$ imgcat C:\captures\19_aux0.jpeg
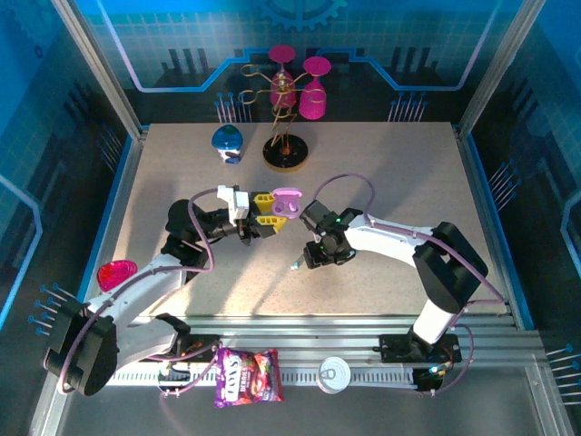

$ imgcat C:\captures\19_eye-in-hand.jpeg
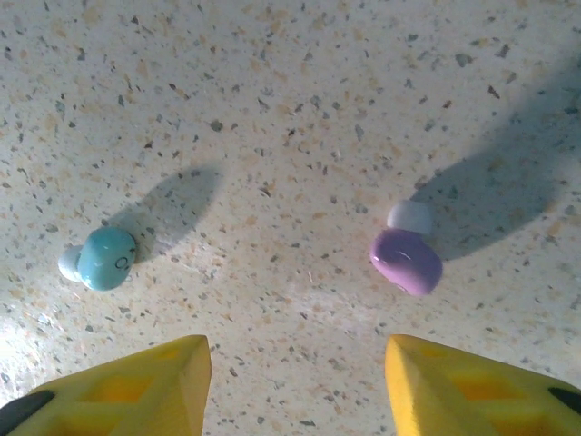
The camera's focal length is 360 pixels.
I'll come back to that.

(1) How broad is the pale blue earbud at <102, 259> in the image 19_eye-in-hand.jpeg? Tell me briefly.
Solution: Just about 1.7 cm.
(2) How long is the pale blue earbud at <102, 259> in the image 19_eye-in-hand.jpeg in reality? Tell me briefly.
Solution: Looks like 2.4 cm.
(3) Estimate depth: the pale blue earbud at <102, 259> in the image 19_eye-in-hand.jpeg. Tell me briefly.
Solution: Looks like 10.7 cm.
